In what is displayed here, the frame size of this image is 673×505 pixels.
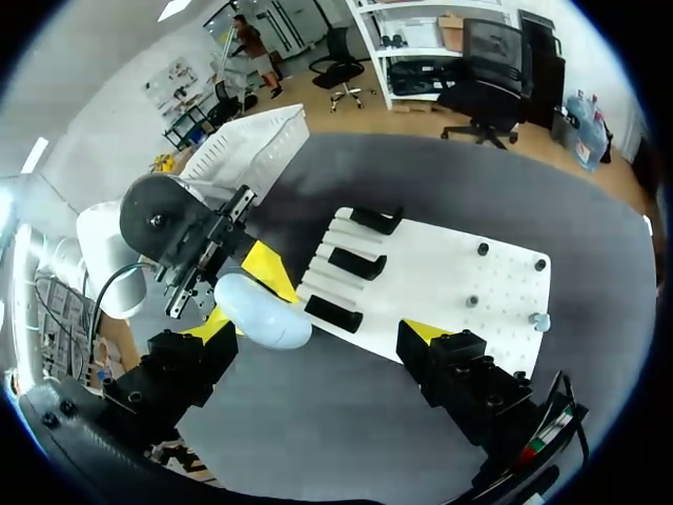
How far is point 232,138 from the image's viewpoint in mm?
596

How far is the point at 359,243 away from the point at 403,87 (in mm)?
1827

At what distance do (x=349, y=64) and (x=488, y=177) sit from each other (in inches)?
84.73

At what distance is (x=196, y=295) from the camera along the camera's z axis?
0.544ft

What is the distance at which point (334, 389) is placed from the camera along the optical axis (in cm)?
20.3

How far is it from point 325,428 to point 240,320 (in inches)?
7.49

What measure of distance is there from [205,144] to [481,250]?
0.704 meters

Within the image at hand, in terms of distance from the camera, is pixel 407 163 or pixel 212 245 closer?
pixel 212 245

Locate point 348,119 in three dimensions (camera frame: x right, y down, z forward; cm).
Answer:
(22.6, -116.7, 182.8)

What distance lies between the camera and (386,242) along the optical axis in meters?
0.258

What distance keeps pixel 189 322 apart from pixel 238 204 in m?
0.286

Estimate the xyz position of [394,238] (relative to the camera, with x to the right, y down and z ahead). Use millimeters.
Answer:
(84, -8, 257)

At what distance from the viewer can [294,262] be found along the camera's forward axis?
12.12 inches

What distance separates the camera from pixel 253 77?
365.6 cm

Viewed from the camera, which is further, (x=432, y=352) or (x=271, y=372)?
(x=271, y=372)

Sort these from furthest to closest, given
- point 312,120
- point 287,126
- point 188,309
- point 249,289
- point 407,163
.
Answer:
point 312,120 → point 287,126 → point 188,309 → point 407,163 → point 249,289

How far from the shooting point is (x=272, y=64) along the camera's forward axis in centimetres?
324.7

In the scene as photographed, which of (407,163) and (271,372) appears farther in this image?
(407,163)

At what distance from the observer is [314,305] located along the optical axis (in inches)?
8.98

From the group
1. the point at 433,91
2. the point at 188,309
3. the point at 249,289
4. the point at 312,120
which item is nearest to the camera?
the point at 249,289

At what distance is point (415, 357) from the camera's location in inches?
3.39

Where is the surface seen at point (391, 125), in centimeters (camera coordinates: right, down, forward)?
(54.5, -96.6, 155.9)

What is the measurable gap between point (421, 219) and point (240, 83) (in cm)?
526.4
